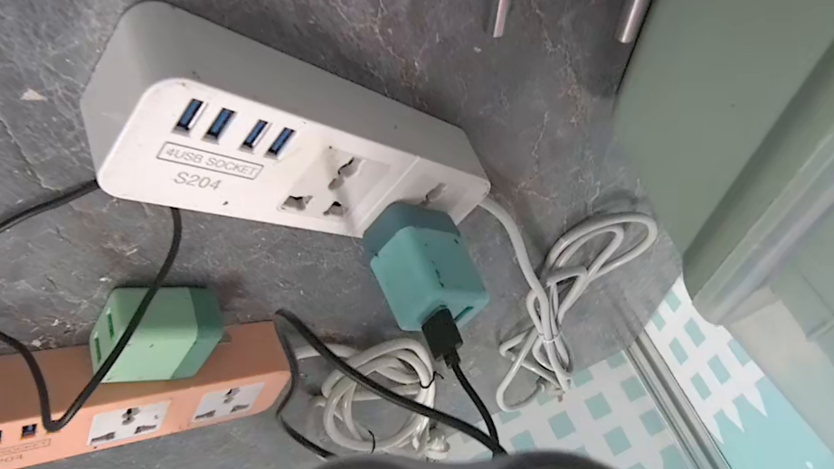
So which is further, the teal adapter at pixel x=420, y=257 or the white power strip at pixel x=221, y=129? Format: JSON Answer: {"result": "teal adapter"}
10 centimeters of clearance, enough for the teal adapter at pixel x=420, y=257? Format: JSON Answer: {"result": true}
How far is the teal adapter at pixel x=420, y=257 to the white power strip at pixel x=221, y=129 (centimeters)? Format: JSON Answer: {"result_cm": 9.0}
